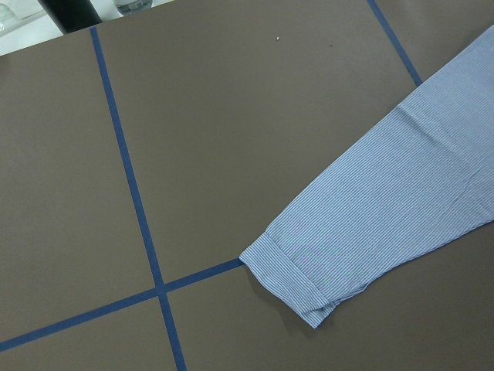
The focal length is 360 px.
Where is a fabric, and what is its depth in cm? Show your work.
Location: (411, 187)
Edge pixels: (362, 137), (451, 240)
Apparent span = √((451 - 362)² + (240 - 137)²) = 136 px
Physical span ≈ 16.1 cm
Distance from the camera = focal length · physical span / apparent span = 360 · 16.1 / 136 = 42.6 cm
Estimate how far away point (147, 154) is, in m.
0.467
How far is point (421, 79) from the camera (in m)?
0.485
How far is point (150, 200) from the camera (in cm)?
44.9
